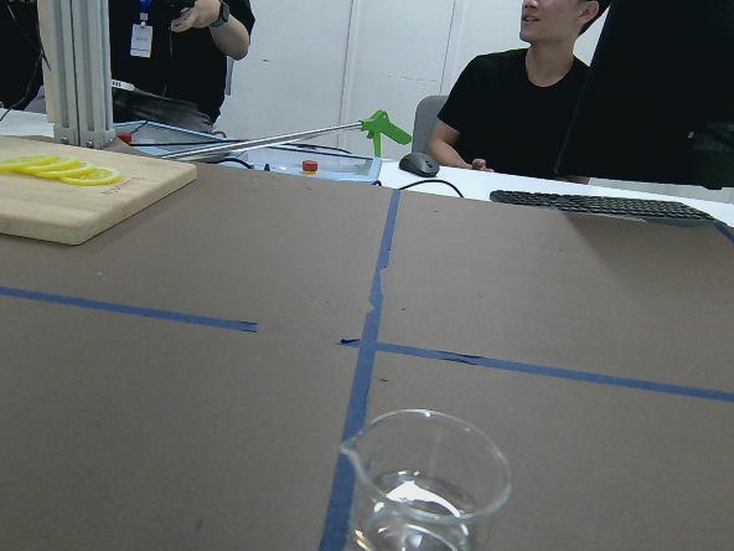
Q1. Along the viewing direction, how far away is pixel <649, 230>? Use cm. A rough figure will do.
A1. Around 69 cm.

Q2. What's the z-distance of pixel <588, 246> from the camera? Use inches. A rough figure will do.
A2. 24 in or so.

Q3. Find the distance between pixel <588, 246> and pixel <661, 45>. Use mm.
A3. Approximately 303 mm.

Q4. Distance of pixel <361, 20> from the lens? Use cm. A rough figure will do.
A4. Roughly 240 cm from the viewpoint.

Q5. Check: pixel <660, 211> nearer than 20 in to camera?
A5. No

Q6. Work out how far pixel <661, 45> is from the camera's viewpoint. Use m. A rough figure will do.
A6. The depth is 0.70 m.

